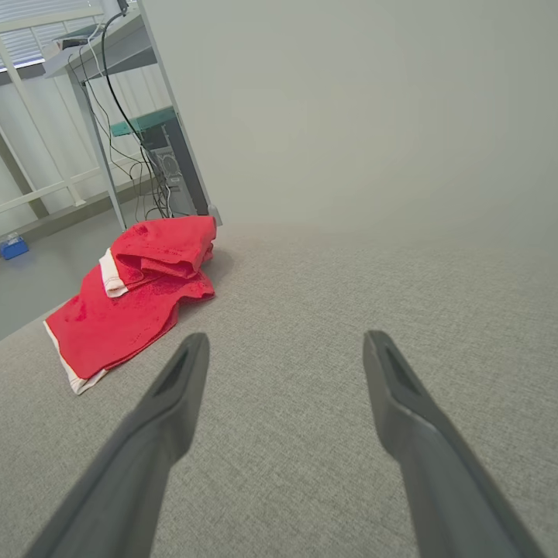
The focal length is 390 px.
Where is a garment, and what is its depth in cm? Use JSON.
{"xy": [131, 302], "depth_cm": 37.9}
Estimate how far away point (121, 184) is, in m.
2.099
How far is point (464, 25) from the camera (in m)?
0.511
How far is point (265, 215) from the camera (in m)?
1.046
